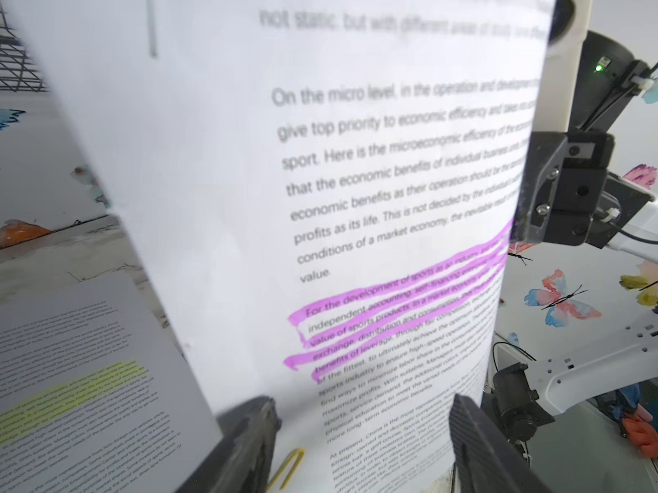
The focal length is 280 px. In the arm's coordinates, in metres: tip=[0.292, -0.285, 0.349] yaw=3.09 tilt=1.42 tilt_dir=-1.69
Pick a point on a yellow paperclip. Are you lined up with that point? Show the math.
Yellow paperclip: pixel (286, 467)
Spot straight below the gripper: (326, 444)
Error right in the picture ≈ -0.013 m
Error up in the picture ≈ -0.007 m
Picture right, in the arm's axes = (cos(yaw), sin(yaw)) = (cos(3.09), sin(3.09)) = (-0.999, 0.052)
Picture up, in the arm's axes = (-sin(yaw), cos(yaw)) = (-0.052, -0.999)
Move = error right × picture right + error up × picture up = -0.013 × (-0.999, 0.052) + (-0.007) × (-0.052, -0.999) = (0.013, 0.006) m
Goal = tip + move = (0.292, -0.285) + (0.013, 0.006) = (0.305, -0.279) m
Length of the move = √(0.013² + 0.006²) = 0.014 m
Lined up (within 0.02 m)? 0.014 < 0.02, so yes
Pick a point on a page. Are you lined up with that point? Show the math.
Page: pixel (343, 171)
Spot straight below the gripper: (326, 444)
Error right in the picture ≈ -0.033 m, ignoring height (the point only appears right of the landing spot because of the viewpoint)
Error up in the picture ≈ 0.019 m
Picture right, in the arm's axes = (cos(yaw), sin(yaw)) = (cos(3.09), sin(3.09)) = (-0.999, 0.052)
Picture up, in the arm's axes = (-sin(yaw), cos(yaw)) = (-0.052, -0.999)
Move = error right × picture right + error up × picture up = -0.033 × (-0.999, 0.052) + 0.019 × (-0.052, -0.999) = (0.032, -0.021) m
Goal = tip + move = (0.292, -0.285) + (0.032, -0.021) = (0.324, -0.306) m
Length of the move = √(0.032² + (-0.021)²) = 0.038 m
Lined up (within 0.02 m)? 0.038 ≥ 0.02, so no
